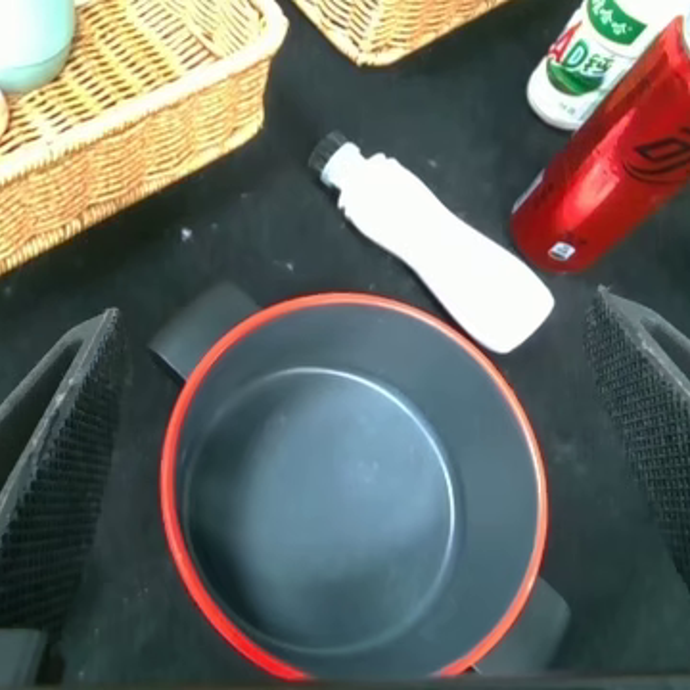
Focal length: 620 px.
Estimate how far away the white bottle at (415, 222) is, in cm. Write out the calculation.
True span ≈ 14.9 cm
Opposite edges: (327, 138), (533, 333)
Span in the image = √((533 − 327)² + (333 − 138)²) = 284 px
Depth = focal length × true span ÷ span in the image = 620 × 14.9 ÷ 284 = 32.5 cm
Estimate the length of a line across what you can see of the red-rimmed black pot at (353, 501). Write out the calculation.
True span ≈ 14.5 cm
Opposite edges: (161, 491), (541, 468)
Span in the image = √((541 − 161)² + (491 − 468)²) = 381 px
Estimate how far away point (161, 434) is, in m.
0.283
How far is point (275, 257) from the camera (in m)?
0.332
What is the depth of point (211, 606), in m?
0.202
